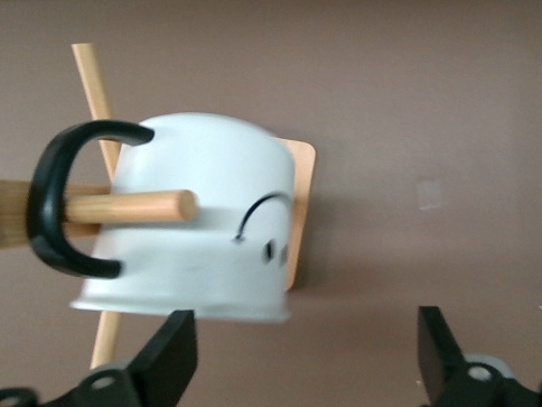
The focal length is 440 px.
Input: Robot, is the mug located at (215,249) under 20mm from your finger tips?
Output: No
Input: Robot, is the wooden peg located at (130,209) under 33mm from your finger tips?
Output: No
